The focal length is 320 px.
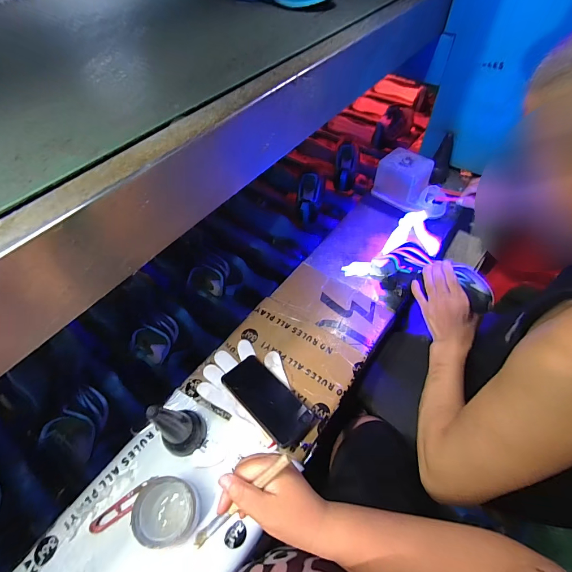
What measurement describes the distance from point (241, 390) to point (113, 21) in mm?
711

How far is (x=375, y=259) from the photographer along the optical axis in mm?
754

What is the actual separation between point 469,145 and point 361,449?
866 millimetres

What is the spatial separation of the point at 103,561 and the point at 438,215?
3.211 feet

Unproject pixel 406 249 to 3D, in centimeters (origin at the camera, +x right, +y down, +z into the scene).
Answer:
(27.0, -8.2, 72.1)

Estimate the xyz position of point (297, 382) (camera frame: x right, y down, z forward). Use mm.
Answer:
(21, 179, 600)

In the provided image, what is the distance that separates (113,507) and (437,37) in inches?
46.14

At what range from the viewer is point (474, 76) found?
79.9cm

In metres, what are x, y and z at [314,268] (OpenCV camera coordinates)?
(0.068, -0.041, 0.768)

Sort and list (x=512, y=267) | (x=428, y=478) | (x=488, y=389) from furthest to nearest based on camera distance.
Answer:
(x=512, y=267), (x=428, y=478), (x=488, y=389)

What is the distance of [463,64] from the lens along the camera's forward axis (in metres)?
0.798

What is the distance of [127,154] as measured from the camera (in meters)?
0.312

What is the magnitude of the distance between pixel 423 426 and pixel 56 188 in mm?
544

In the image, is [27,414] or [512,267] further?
[512,267]

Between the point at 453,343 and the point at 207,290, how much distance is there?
0.526 metres

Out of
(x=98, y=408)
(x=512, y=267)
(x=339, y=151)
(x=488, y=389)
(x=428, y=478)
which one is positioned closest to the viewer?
(x=488, y=389)

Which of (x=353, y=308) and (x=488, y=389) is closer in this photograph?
(x=488, y=389)

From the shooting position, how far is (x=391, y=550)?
0.322 metres

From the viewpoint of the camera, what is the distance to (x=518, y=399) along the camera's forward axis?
36.0 centimetres

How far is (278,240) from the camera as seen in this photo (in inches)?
41.13

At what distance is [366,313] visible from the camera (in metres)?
0.692

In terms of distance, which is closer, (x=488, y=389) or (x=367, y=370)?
(x=488, y=389)

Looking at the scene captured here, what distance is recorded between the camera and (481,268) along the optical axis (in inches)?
50.06
